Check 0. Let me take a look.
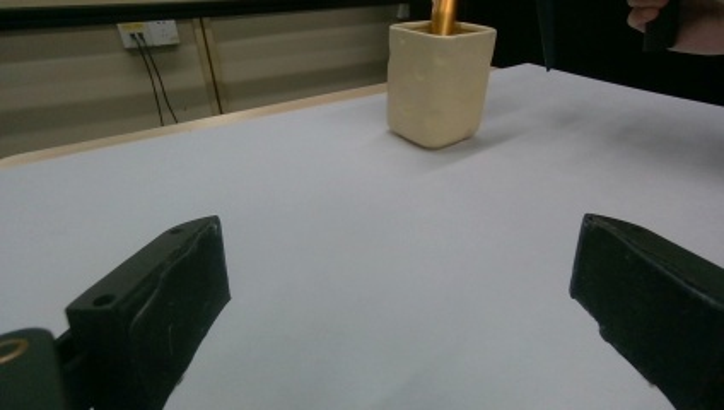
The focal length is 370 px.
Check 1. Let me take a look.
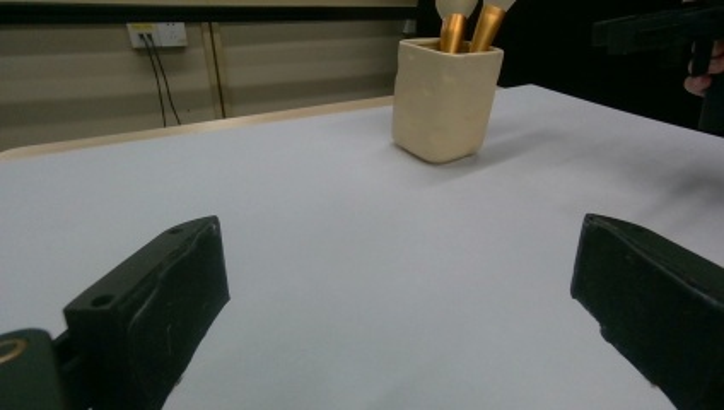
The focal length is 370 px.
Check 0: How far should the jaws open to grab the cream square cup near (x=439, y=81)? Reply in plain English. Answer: About 9.8 cm, judging by the image.
